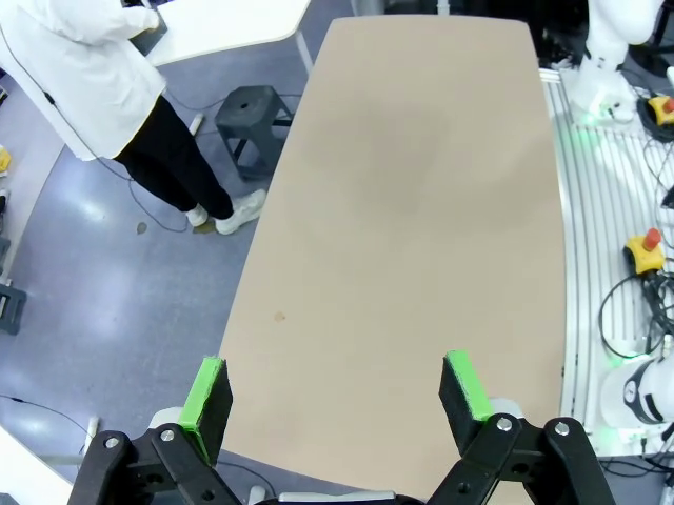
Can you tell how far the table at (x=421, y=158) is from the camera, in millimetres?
About 752 millimetres.
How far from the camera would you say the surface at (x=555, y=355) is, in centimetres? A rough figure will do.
About 54 centimetres.
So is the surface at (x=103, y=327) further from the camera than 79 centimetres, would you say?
Yes.
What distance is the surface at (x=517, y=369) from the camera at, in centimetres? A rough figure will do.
About 55 centimetres.
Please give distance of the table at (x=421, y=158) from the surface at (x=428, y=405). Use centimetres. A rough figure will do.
About 48 centimetres.
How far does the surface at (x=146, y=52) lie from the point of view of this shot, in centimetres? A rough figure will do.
About 129 centimetres.
